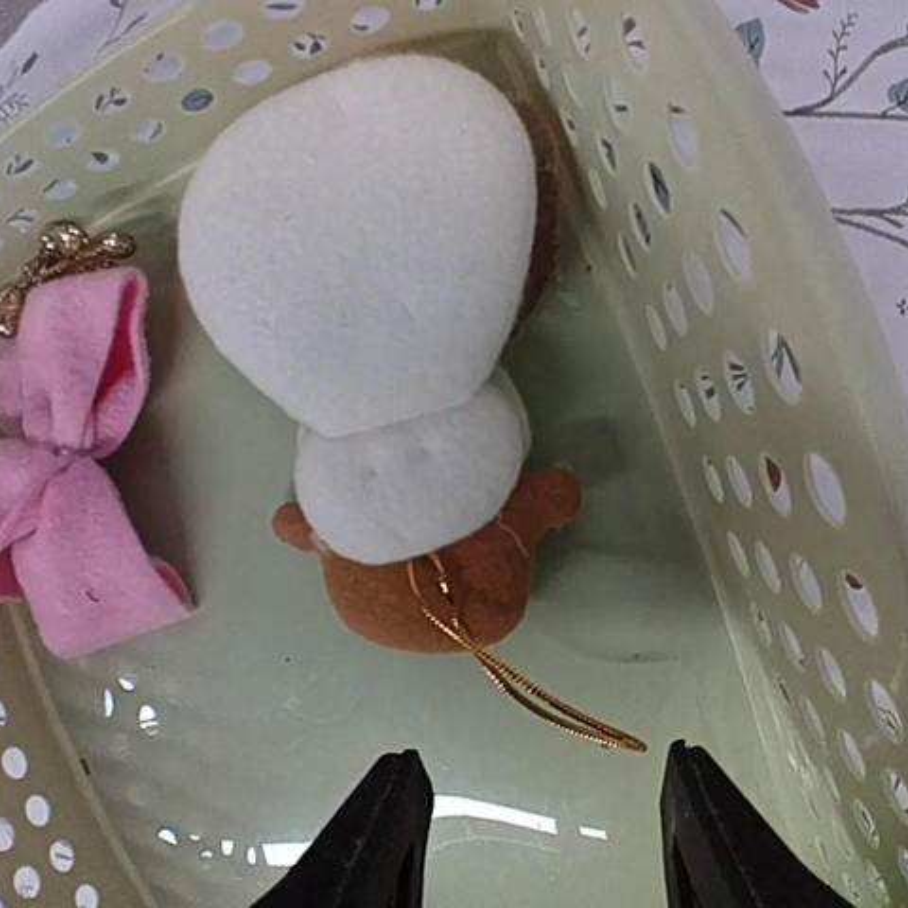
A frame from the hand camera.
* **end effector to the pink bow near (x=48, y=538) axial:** 3.5 cm.
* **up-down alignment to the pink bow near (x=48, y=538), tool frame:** Up: 2.0 cm.
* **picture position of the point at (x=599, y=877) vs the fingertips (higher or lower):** Lower.
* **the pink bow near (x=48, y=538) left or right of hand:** Left.
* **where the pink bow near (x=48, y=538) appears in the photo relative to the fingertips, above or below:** Above.
